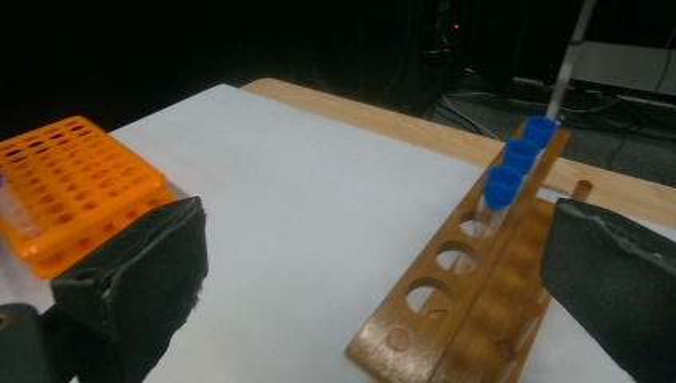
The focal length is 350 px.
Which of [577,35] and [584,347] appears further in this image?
[577,35]

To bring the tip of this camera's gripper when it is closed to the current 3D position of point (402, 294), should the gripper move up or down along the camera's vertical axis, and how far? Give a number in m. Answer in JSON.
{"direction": "down", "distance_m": 0.043}

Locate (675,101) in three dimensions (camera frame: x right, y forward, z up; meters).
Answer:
(1.566, 1.599, 0.416)

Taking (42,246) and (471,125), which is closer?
(42,246)

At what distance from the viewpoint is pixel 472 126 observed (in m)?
1.669

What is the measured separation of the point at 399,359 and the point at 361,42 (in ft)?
5.101

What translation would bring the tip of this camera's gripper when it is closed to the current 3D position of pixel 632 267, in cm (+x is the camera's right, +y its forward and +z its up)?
(4.6, -4.9, -0.8)

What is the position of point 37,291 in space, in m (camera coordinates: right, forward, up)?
(-0.256, 0.294, -0.086)

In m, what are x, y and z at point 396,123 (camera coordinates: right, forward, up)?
(0.087, 0.512, 0.099)

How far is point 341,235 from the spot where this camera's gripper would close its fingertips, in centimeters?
20.8

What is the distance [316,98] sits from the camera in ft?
1.978

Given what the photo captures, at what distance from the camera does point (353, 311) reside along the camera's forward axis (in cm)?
25.6

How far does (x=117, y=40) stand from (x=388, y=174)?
0.985 metres

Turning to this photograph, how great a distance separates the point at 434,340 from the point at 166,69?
123.5cm

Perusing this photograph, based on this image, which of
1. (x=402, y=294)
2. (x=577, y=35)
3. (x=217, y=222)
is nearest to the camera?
(x=402, y=294)

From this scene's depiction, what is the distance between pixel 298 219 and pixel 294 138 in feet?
0.521

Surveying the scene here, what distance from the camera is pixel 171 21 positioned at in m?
1.100

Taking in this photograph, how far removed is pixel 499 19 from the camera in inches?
61.23

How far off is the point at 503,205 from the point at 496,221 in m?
0.015

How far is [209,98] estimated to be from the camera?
588 millimetres

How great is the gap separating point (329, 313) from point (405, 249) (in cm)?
8.7

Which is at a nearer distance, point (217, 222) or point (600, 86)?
point (217, 222)

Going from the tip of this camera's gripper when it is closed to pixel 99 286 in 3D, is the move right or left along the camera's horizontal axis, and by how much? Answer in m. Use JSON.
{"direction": "left", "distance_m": 0.046}

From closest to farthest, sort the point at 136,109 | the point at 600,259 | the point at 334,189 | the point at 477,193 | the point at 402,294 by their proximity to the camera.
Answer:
the point at 600,259, the point at 402,294, the point at 477,193, the point at 334,189, the point at 136,109

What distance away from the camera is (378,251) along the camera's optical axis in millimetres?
300

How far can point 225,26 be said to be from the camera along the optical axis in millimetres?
1292

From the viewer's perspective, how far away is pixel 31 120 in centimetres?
84.5
